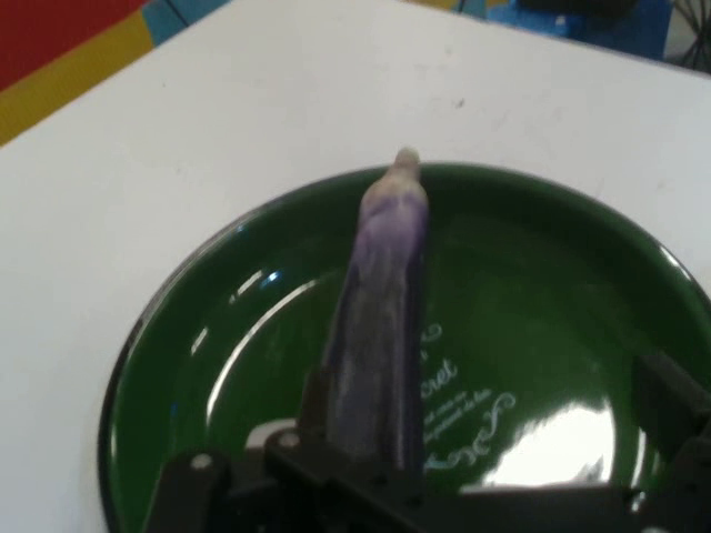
Does the gap between the lens and the eggplant at column 383, row 322 exceed 6 in? Answer yes or no.

yes

what is distance of the green plate at column 578, row 288 to the camera

about 11.0 in

Could you check if point column 692, row 200 is closer to the camera than 6 in? Answer yes or no.

no

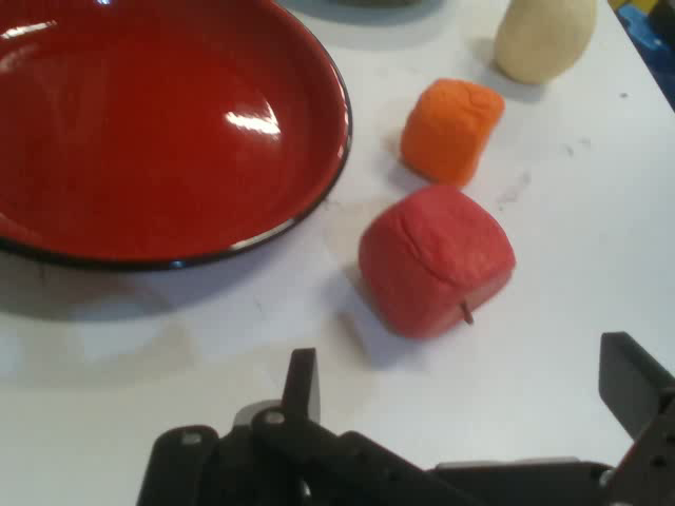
Does the gap between the lens and the red cube-shaped fruit at column 438, row 260 exceed 20 in? Answer yes or no.

no

what is distance of the empty red plate at column 159, row 127 to the camera

about 14.5 in

Could you check if point column 476, row 377 is closer to the camera than 7 in? Answer yes or no.

no

